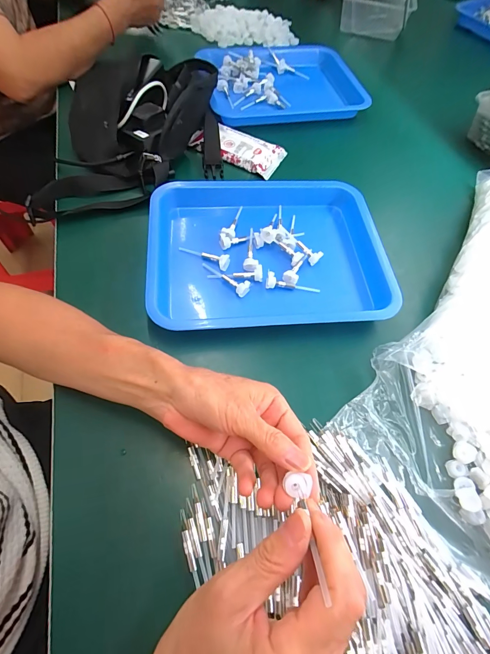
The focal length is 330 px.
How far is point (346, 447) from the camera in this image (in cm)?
30.7

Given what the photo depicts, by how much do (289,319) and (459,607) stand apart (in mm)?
272

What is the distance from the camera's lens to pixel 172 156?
0.466m

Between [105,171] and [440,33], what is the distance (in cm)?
105.5

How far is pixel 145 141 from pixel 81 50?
262 mm

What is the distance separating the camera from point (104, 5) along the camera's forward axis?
1.843 feet

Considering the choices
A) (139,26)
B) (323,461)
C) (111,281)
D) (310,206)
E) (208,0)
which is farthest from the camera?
(208,0)

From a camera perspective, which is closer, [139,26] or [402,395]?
[402,395]

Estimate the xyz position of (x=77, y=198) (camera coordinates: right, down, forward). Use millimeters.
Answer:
(-227, -175, 447)

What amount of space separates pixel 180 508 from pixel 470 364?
32.9 cm

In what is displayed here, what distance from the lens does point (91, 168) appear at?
0.453 m

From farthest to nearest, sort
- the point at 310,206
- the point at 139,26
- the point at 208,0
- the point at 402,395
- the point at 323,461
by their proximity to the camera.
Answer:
the point at 208,0
the point at 139,26
the point at 310,206
the point at 402,395
the point at 323,461

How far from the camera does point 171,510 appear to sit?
0.915 ft

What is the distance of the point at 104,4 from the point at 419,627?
35.92 inches

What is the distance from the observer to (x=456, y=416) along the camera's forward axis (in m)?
0.330

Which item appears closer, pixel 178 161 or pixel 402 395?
pixel 402 395

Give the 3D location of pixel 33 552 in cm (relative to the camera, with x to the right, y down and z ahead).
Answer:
(-21.2, 22.6, 32.8)

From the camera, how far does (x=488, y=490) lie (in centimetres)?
28.9

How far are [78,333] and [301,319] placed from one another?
217mm

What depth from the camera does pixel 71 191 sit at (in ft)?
1.455

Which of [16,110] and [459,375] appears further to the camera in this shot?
[16,110]

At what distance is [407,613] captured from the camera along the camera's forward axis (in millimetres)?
248

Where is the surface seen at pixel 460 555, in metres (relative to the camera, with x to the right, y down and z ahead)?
(0.184, 0.195, 0.281)
